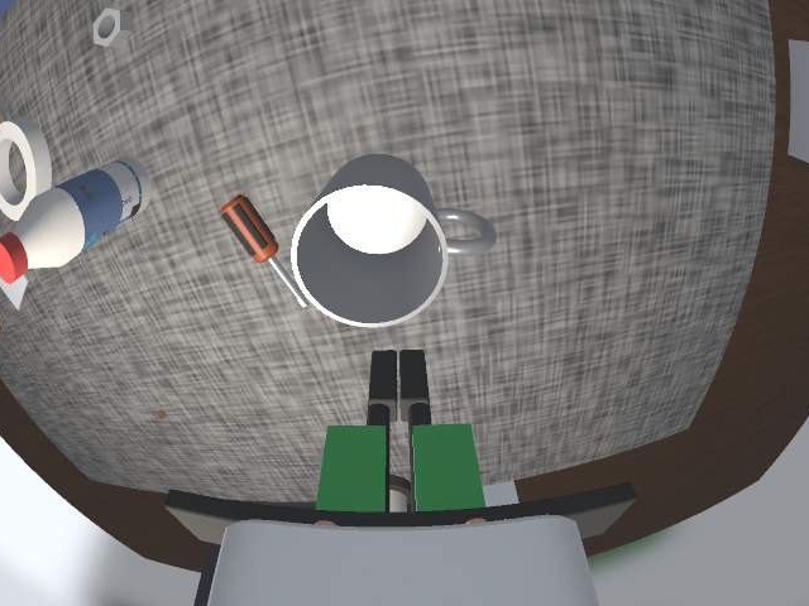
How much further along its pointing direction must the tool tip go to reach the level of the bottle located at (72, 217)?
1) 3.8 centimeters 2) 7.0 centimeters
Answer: 2) 7.0 centimeters
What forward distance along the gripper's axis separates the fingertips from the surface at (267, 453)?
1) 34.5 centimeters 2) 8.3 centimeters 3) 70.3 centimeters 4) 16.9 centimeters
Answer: 4) 16.9 centimeters
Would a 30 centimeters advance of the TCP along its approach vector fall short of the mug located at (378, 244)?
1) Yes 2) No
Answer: 2) No
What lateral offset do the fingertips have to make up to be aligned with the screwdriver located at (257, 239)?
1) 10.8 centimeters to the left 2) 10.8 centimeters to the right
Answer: 1) 10.8 centimeters to the left
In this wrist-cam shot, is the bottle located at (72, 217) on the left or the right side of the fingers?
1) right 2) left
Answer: 2) left
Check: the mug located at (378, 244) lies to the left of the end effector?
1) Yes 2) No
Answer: 1) Yes
